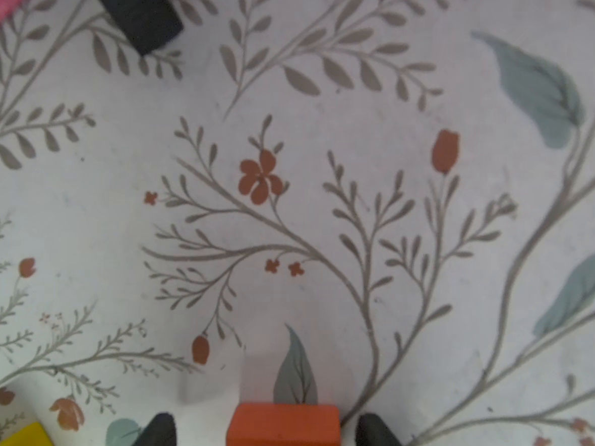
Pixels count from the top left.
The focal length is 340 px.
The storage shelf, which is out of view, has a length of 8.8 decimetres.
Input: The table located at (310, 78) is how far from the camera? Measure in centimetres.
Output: 9.2 cm
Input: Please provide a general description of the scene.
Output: The photo shows a pale surface decorated with brown branches, grey-green leaves and reddish flowers. An orange-red object lies at the bottom edge between two dark gripper tips. Parts of a black object, a pink object and a yellow object are visible near the edges.
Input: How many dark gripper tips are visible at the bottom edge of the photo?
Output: Two dark gripper tips are visible at the bottom edge.
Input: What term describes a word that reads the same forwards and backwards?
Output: Such a word is called a palindrome.
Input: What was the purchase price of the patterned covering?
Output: The price of the covering cannot be determined from the photo.
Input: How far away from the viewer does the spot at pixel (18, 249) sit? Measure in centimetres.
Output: 10.0 cm
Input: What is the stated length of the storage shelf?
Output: The stated length of the storage shelf is 8.8 decimetres.
